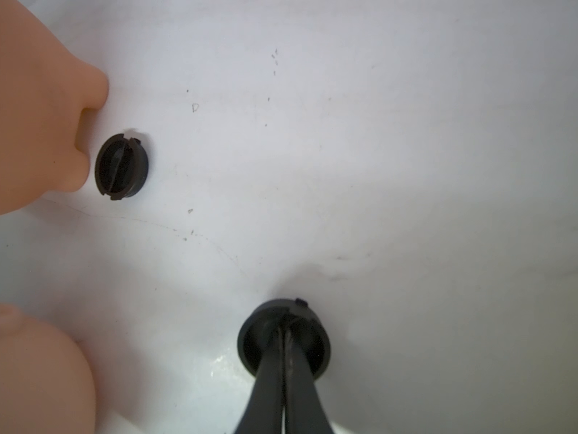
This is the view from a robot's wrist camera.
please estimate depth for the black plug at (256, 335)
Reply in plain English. It's roughly 95 mm from the lens.
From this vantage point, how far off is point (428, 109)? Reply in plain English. I'd say 96 mm.
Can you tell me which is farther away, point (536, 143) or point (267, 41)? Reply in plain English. Point (267, 41) is further.
